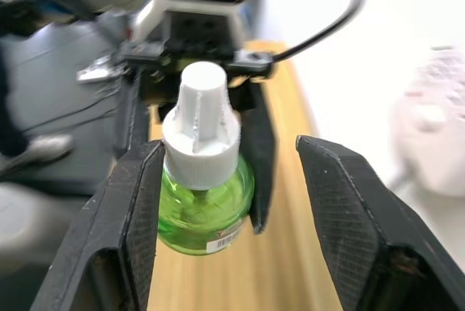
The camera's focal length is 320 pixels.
The white cap at pixel (201, 128) has a width of 0.026 metres.
Lengthwise, the white cap at pixel (201, 128) comes in at around 0.044 metres.
